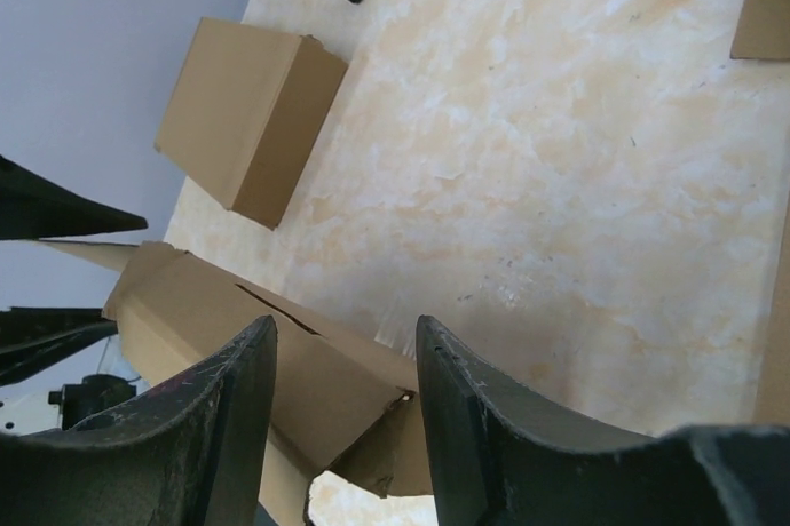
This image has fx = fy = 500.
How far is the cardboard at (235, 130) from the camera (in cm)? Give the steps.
Actual span ≈ 17.7 cm
Endpoints: (209, 193), (278, 32)
Span in pixels = √((278 - 209)² + (193 - 32)²) = 175 px
Depth = focal length · actual span / span in pixels = 500 · 17.7 / 175 = 50.6 cm
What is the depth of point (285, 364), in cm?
15.6
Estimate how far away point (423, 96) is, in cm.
42.3
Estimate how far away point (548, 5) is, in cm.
35.5
